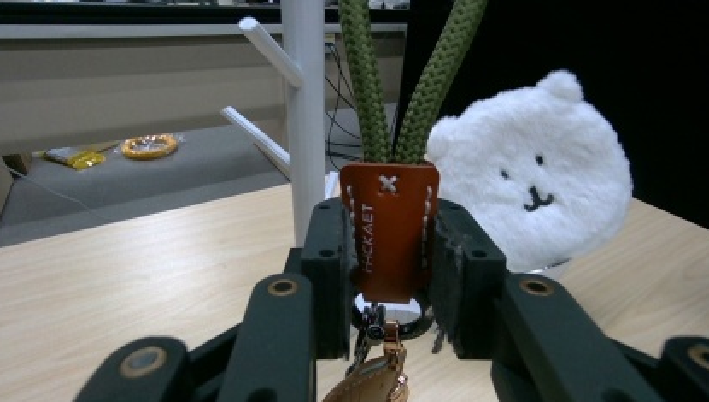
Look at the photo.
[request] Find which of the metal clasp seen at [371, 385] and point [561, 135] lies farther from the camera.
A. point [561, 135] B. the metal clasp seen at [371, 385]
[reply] A.
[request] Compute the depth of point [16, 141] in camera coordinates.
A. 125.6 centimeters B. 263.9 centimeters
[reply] A.
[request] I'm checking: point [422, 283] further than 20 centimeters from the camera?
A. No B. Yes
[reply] A.
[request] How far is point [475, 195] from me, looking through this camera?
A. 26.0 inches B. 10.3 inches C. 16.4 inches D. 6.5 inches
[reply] B.
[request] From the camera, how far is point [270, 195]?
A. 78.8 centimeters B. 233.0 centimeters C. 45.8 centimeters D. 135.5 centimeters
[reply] C.
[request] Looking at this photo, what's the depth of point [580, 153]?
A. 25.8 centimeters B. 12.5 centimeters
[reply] A.
